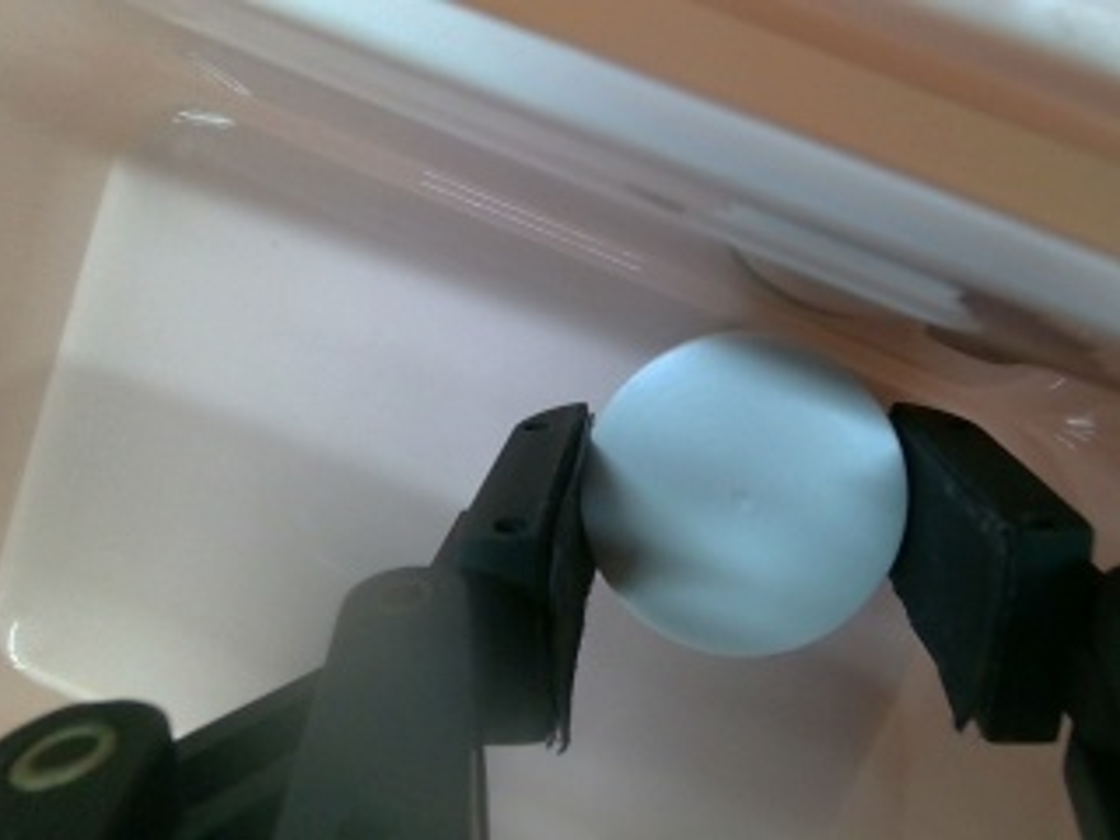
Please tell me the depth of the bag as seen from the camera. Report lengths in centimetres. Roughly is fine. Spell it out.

not in this picture

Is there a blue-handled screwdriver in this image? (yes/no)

no

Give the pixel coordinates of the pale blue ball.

(743, 491)

